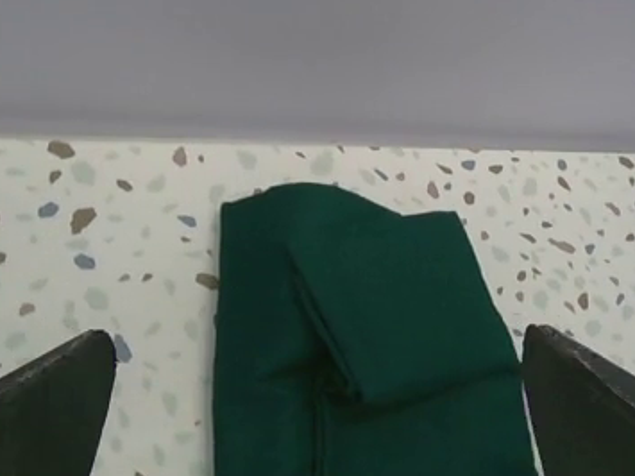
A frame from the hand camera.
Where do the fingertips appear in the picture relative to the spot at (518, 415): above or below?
above
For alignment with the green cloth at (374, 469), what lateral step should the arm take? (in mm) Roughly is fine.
right: 21 mm
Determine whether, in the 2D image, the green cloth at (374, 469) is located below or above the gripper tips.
below
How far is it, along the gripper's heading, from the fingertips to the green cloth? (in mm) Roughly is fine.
109 mm
